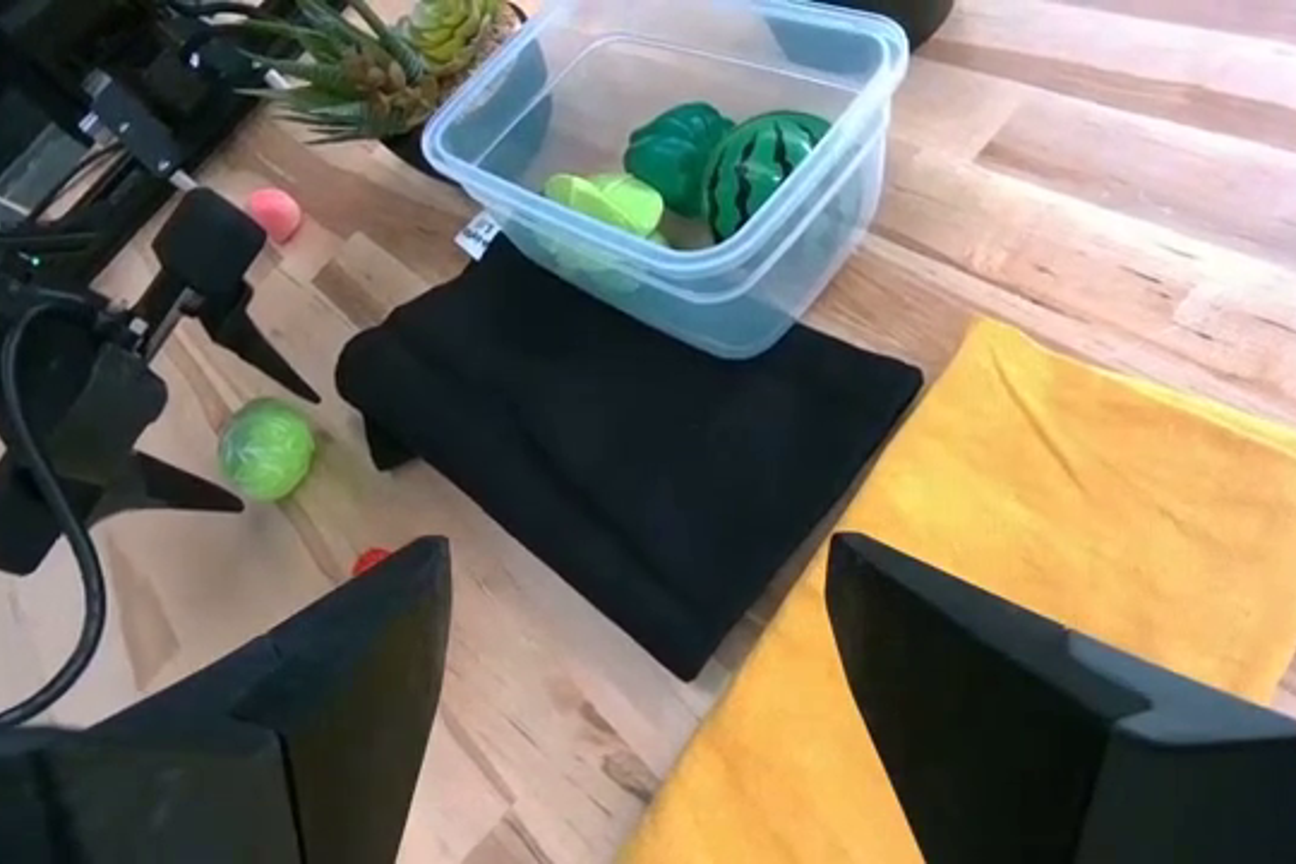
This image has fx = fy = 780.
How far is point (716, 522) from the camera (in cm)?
29.0
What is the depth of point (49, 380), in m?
0.29
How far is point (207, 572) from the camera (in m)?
0.41
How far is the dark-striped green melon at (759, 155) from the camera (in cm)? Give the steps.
Real span: about 5.1 cm
Edge pixels: (705, 210), (802, 113)
Span in the image = sqrt((802 - 705)^2 + (210 - 113)^2) = 137 px
Distance from the camera = focal length * real span / span in the image = 780 * 5.1 / 137 = 29.0 cm
